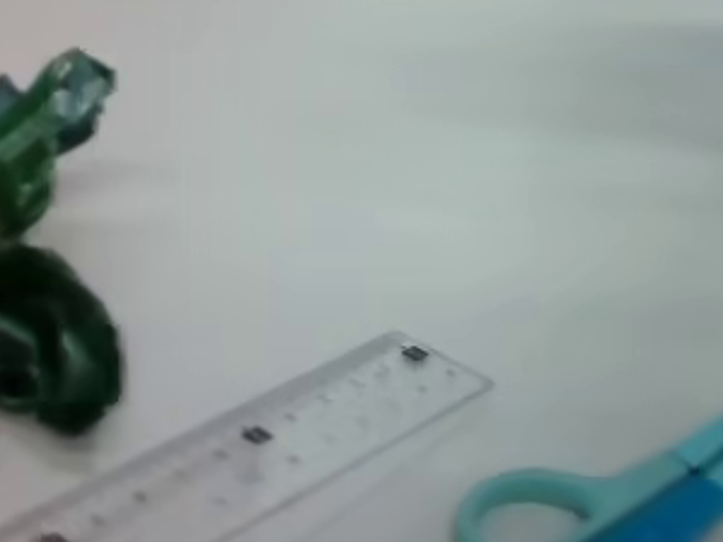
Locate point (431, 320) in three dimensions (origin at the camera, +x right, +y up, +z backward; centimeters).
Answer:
(1.7, -1.2, -35.5)

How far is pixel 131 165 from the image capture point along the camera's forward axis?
0.402m

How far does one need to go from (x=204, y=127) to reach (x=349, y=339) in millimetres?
105

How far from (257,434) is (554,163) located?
14.8 cm

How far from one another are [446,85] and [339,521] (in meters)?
0.197

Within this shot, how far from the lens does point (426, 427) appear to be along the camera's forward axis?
0.323m

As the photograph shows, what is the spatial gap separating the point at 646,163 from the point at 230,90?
0.413 ft

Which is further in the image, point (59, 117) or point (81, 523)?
point (59, 117)

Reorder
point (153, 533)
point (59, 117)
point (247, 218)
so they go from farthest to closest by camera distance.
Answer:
point (247, 218)
point (59, 117)
point (153, 533)

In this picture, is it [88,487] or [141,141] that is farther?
[141,141]

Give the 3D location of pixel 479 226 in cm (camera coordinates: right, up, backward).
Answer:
(3.2, 1.2, -39.2)

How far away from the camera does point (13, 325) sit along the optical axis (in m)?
0.321

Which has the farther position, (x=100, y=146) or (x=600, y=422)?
(x=100, y=146)

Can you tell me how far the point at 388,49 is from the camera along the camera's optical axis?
0.475m

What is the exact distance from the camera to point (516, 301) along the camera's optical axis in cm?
36.5

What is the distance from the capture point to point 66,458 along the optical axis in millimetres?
306

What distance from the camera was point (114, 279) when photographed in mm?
358

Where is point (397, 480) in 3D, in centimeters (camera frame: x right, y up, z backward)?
(0.8, -4.4, -30.8)

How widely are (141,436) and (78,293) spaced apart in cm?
3.3

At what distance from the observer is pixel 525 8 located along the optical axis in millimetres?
513

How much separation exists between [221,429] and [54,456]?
3.4 centimetres

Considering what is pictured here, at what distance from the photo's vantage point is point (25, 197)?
31.0cm

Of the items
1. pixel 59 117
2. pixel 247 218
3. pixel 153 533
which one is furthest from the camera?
pixel 247 218
